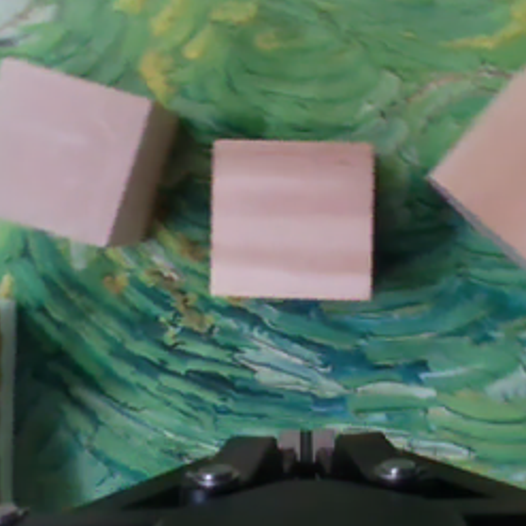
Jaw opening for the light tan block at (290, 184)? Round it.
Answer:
About 2 inches.
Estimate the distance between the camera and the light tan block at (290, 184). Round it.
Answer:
About 14 inches.
